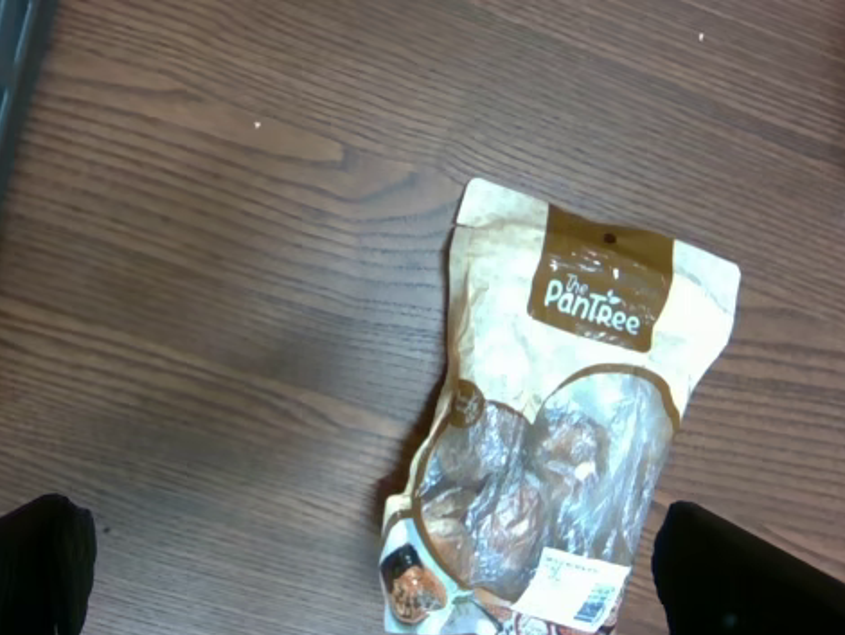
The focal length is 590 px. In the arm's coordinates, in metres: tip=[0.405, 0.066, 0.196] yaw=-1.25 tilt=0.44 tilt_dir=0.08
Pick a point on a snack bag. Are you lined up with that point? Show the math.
Snack bag: pixel (594, 304)
Going straight down, the gripper lands at: (312, 379)
Error right in the picture ≈ 0.139 m
Error up in the picture ≈ 0.040 m
Picture right, in the arm's axes = (cos(yaw), sin(yaw)) = (cos(-1.25), sin(-1.25)) = (0.315, -0.949)
Picture up, in the arm's axes = (-sin(yaw), cos(yaw)) = (0.949, 0.315)
Move = error right × picture right + error up × picture up = 0.139 × (0.315, -0.949) + 0.040 × (0.949, 0.315) = (0.082, -0.119) m
Target = tip + move = (0.405, 0.066) + (0.082, -0.119) = (0.487, -0.053) m
Distance to move = √(0.082² + (-0.119)²) = 0.145 m
Lined up (within 0.02 m)? 0.145 ≥ 0.02, so no
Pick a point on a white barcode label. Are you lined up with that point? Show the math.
White barcode label: pixel (569, 596)
Going straight down, the gripper lands at: (312, 379)
Error right in the picture ≈ 0.123 m
Error up in the picture ≈ -0.101 m
Picture right, in the arm's axes = (cos(yaw), sin(yaw)) = (cos(-1.25), sin(-1.25)) = (0.315, -0.949)
Picture up, in the arm's axes = (-sin(yaw), cos(yaw)) = (0.949, 0.315)
Move = error right × picture right + error up × picture up = 0.123 × (0.315, -0.949) + (-0.101) × (0.949, 0.315) = (-0.057, -0.149) m
Target = tip + move = (0.405, 0.066) + (-0.057, -0.149) = (0.348, -0.083) m
Distance to move = √((-0.057)² + (-0.149)²) = 0.160 m
Lined up (within 0.02 m)? 0.160 ≥ 0.02, so no
